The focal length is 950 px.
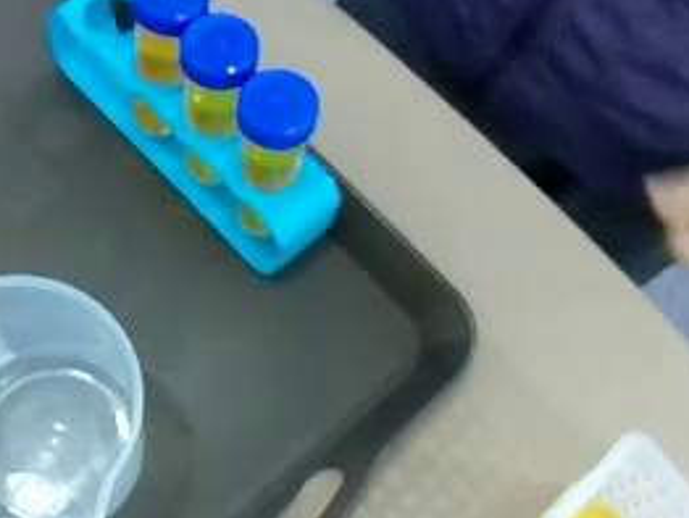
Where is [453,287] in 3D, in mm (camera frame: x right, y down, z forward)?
(53, 14, 464)

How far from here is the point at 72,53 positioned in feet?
1.561

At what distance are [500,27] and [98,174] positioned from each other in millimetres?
269

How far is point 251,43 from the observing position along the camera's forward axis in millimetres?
395

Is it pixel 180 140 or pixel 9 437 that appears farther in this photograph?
pixel 180 140

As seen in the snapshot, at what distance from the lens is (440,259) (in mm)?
503

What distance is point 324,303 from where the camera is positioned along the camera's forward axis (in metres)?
0.480

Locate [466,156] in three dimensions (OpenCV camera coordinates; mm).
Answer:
(69, -57, 528)

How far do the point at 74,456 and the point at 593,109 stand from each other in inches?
14.49

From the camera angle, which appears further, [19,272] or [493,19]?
[493,19]

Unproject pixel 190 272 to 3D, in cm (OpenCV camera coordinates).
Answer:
(-7.7, 0.6, 47.4)

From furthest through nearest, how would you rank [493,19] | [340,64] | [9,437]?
[493,19] > [340,64] > [9,437]

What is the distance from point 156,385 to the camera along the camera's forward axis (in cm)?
45.1

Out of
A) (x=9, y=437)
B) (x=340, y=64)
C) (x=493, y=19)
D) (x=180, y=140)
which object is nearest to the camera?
(x=9, y=437)

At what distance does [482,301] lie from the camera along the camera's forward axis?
49.9 centimetres

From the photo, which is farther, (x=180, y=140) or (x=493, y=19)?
(x=493, y=19)

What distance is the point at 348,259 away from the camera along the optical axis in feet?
1.606

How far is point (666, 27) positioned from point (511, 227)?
14.6 centimetres

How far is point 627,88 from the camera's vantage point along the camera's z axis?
549 mm

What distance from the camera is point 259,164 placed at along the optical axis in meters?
0.418

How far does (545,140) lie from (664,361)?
7.57 inches

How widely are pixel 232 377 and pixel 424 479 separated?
0.107 metres

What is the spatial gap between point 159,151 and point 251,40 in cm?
10.5
